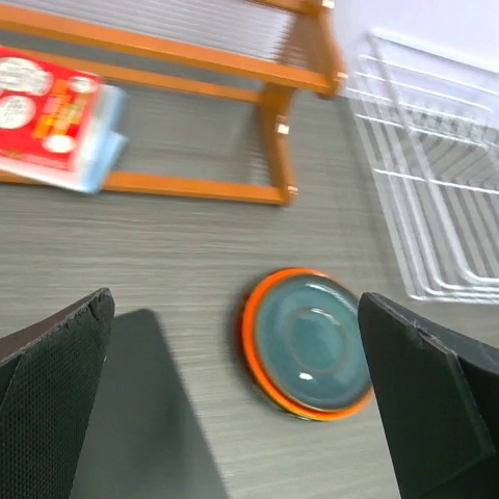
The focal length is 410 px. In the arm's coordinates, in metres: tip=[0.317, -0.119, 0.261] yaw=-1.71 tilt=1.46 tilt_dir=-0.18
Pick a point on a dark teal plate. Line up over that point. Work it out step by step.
Dark teal plate: pixel (309, 348)
Where the gripper would land: (152, 423)
Offset right in the image ≈ 0.139 m
Offset up in the image ≈ 0.070 m
Image right, in the arm's axes = (cos(yaw), sin(yaw)) = (cos(-1.71), sin(-1.71)) = (-0.139, -0.990)
Image up, in the arm's axes = (-sin(yaw), cos(yaw)) = (0.990, -0.139)
Move = offset right * image right + offset up * image up = 0.139 * (-0.139, -0.990) + 0.070 * (0.990, -0.139) = (0.050, -0.147) m
Goal = tip + move = (0.317, -0.119) + (0.050, -0.147) = (0.367, -0.266) m
Length of the move = sqrt(0.050^2 + (-0.147)^2) = 0.155 m
Lined up before the move (within 0.02 m)? 0.155 >= 0.02, so no
